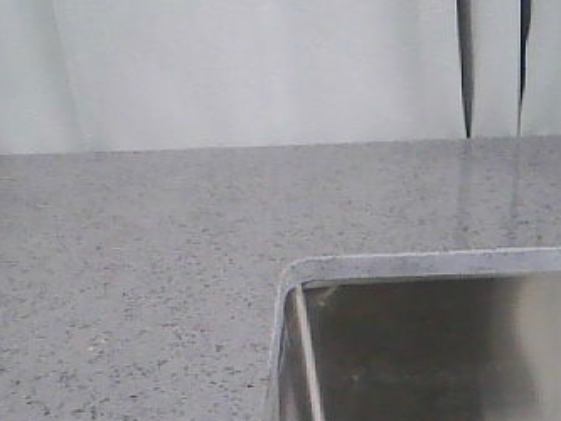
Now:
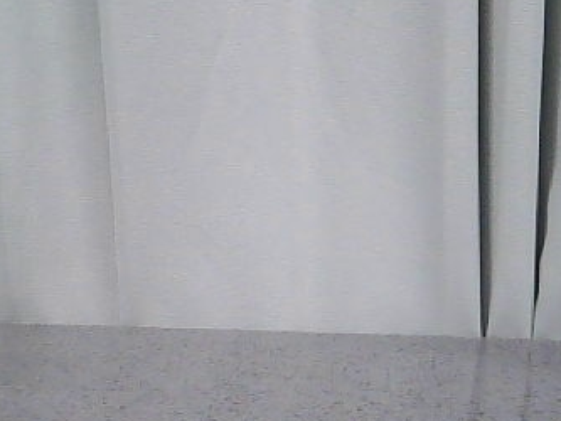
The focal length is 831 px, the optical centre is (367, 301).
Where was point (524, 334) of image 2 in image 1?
[510, 130]
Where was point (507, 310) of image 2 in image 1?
[492, 105]
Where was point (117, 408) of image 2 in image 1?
[92, 248]
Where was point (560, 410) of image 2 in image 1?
[546, 217]
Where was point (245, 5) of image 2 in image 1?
out of view
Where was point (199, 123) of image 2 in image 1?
out of view
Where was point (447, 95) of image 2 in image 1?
out of view
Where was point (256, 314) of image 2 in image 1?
[229, 128]
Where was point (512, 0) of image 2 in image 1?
out of view
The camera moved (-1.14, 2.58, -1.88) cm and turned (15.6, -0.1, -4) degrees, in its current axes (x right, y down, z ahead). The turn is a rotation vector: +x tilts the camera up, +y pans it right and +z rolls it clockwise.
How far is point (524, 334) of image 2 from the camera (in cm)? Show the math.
Match in image 1: (510, 130)
Lens distortion: small
Corrected for the turn = (510, 130) rotated by (-15.6, 0.1, 4) degrees = (513, 369)
Shift in y = 369 − 334 = 35 px
Pixels from centre = 369 − 301 = 68 px
Depth = (focal length × move down − pixels from centre × move ahead) ÷ shift = (831 × 2.58 − 68 × (-1.88)) ÷ 35 = (2143.98 − (-127.84)) ÷ 35 = 2271.82 ÷ 35 = 64.9 cm
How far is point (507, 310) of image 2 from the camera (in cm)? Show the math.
Match in image 1: (492, 105)
Lens distortion: small
Corrected for the turn = (492, 105) rotated by (-15.6, 0.1, 4) degrees = (496, 344)
Shift in y = 344 − 310 = 34 px
Pixels from centre = 344 − 301 = 43 px
Depth = (focal length × move down − pixels from centre × move ahead) ÷ shift = (831 × 2.58 − 43 × (-1.88)) ÷ 34 = (2143.98 − (-80.84)) ÷ 34 = 2224.82 ÷ 34 = 65.4 cm
